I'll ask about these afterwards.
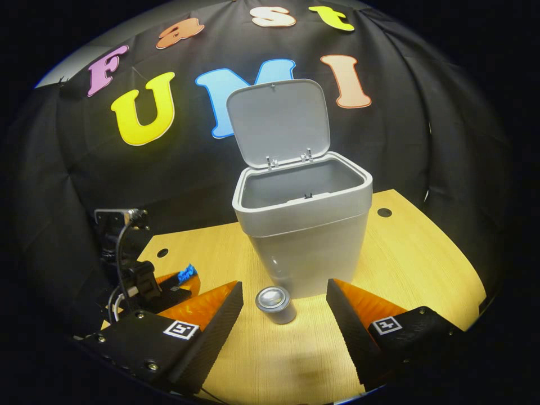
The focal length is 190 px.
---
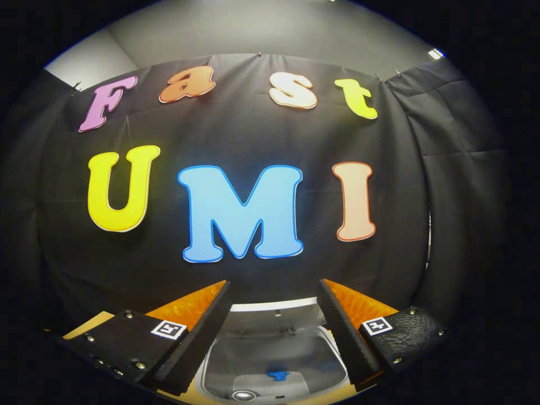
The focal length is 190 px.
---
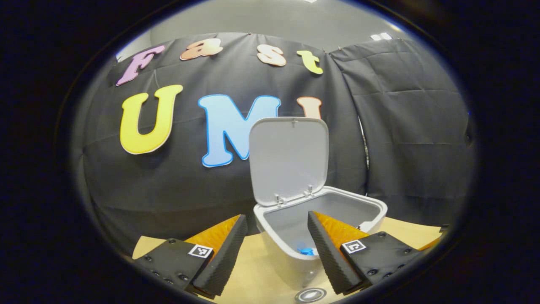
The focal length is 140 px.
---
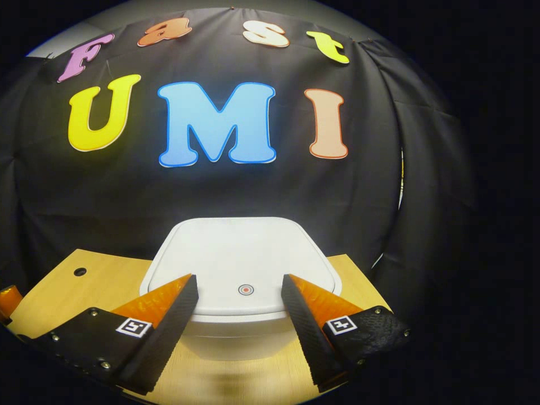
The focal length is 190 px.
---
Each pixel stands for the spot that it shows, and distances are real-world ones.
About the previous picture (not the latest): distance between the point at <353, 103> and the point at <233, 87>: 814mm
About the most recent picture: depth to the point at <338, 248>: 660mm
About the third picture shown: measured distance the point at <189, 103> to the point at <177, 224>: 579mm
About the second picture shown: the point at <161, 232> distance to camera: 422mm
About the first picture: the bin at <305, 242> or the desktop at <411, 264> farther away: The desktop
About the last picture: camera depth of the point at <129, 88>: 297mm
